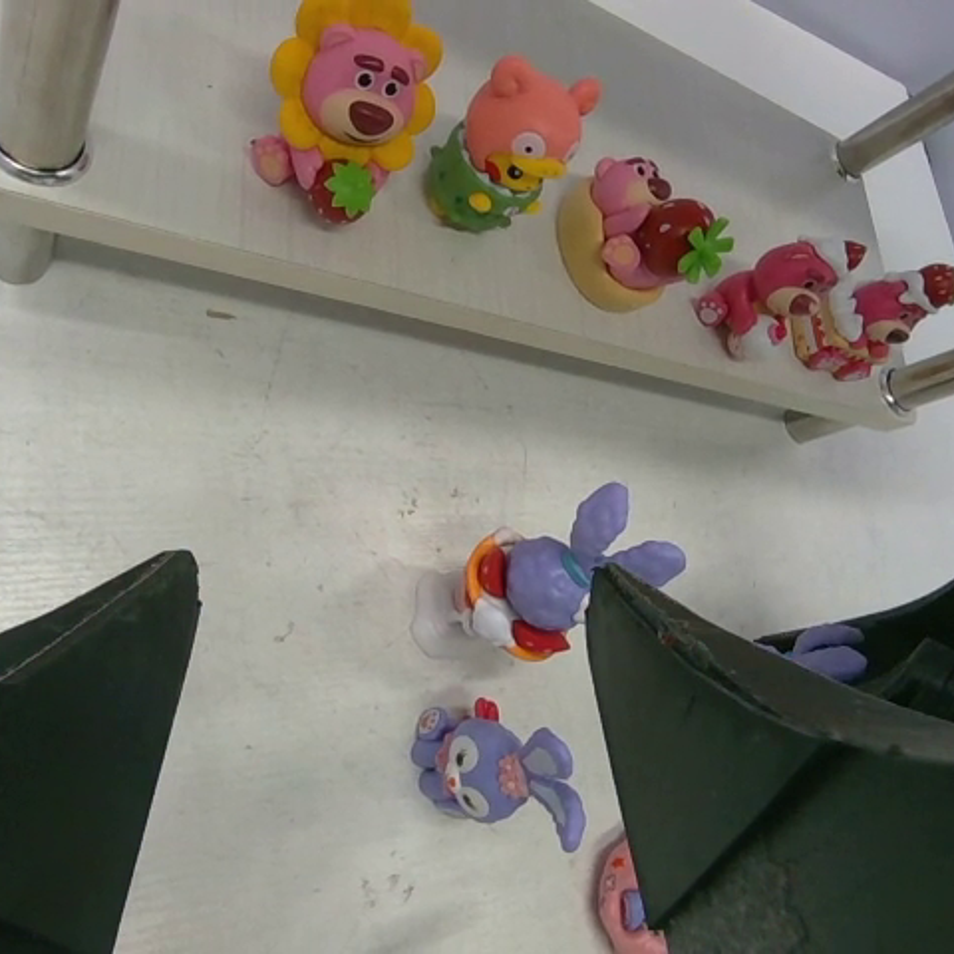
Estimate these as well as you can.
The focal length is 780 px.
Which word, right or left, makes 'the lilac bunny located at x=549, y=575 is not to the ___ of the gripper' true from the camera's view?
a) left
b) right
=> a
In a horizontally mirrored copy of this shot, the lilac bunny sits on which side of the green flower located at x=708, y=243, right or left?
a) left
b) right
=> b
